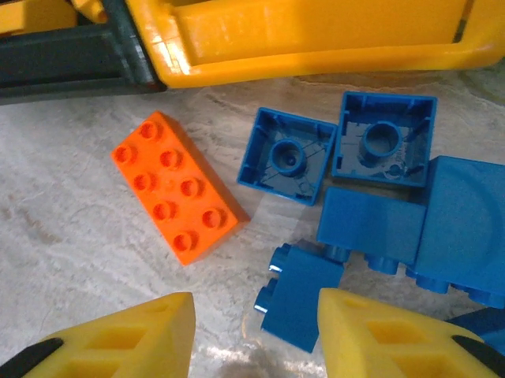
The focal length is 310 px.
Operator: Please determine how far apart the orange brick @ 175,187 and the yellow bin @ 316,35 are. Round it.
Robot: 8 centimeters
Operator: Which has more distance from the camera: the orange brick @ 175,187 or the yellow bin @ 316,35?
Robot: the orange brick
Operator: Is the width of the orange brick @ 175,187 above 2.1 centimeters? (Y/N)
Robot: Y
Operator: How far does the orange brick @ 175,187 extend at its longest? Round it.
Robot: 6 centimeters
